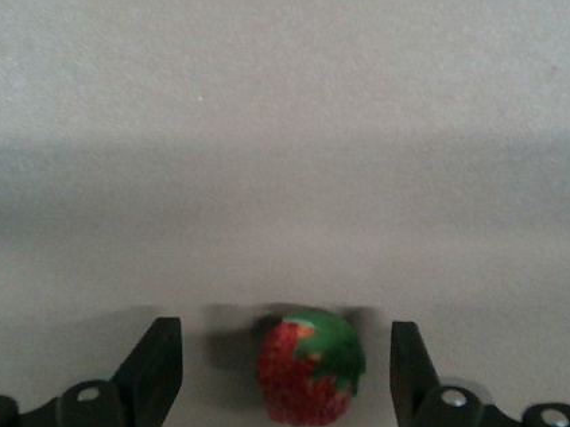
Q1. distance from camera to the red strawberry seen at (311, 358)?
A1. 14.8 centimeters.

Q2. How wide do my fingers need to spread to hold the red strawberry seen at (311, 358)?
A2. 3.2 centimeters.

